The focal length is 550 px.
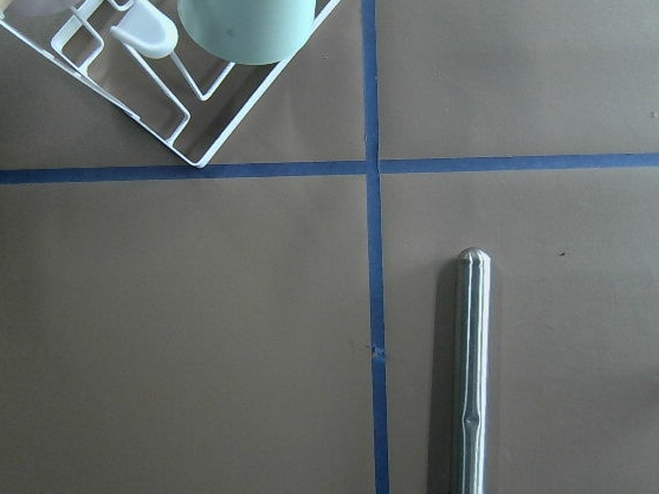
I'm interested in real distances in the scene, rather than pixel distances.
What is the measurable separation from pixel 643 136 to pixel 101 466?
455mm

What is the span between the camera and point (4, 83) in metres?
0.387

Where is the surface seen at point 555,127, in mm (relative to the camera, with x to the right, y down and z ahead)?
(163, -87, 395)

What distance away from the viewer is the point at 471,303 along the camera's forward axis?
0.381 meters

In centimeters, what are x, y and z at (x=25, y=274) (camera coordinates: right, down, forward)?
(-21.3, 2.0, 38.8)

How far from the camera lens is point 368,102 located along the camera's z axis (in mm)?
392

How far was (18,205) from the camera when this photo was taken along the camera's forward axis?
388mm

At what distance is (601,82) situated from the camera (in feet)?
1.296

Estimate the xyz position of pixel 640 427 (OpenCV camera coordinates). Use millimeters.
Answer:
(228, 132, 397)

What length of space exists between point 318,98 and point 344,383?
204 mm

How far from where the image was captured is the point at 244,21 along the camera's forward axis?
0.274m

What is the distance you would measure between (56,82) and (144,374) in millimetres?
214

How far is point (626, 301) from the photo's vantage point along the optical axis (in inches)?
15.61

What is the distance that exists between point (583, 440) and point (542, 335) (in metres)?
0.083

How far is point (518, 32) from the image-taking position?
394 millimetres

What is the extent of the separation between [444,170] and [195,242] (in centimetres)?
18.4

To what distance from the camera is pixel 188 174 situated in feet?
1.280

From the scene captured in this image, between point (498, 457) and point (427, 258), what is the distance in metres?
0.154
